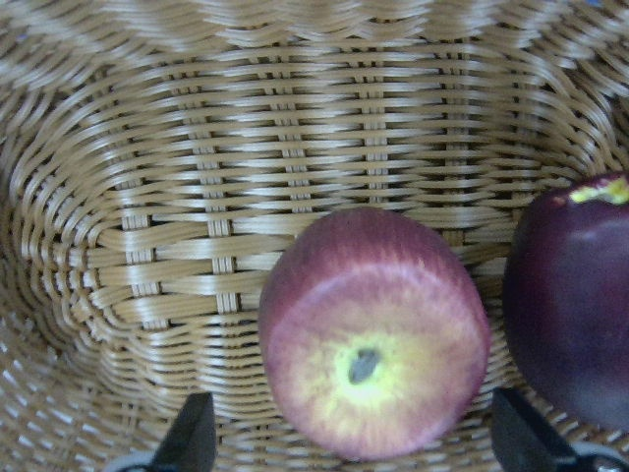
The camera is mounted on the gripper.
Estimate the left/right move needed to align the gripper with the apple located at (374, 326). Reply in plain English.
Something like 0.5 cm right.

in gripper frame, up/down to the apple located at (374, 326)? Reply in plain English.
Just 3.5 cm up.

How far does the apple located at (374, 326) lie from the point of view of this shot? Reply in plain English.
Approximately 12.9 cm.

